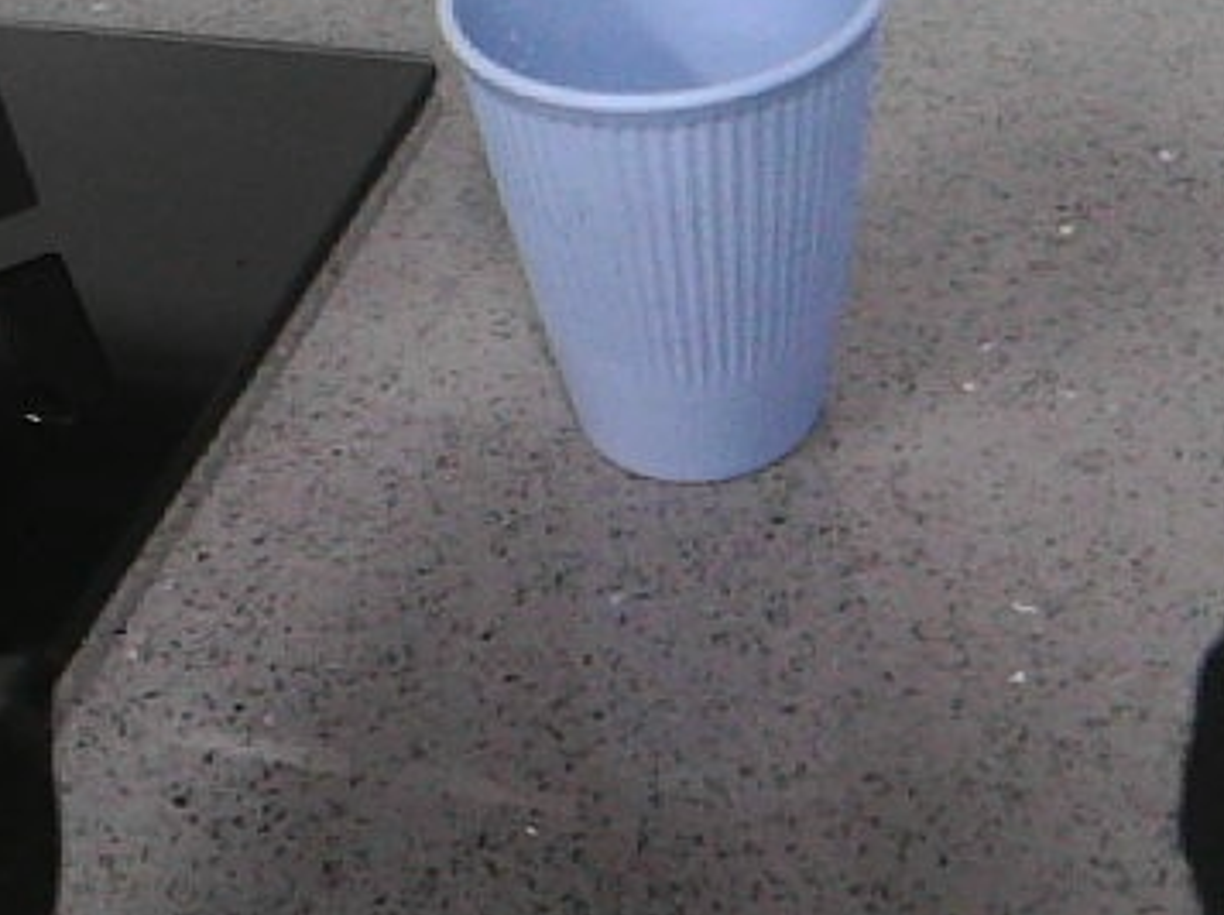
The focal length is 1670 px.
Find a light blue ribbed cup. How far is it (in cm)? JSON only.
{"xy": [663, 35], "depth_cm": 34.7}
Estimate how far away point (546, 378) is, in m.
0.38
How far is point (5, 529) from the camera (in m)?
0.35
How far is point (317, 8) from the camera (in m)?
0.51
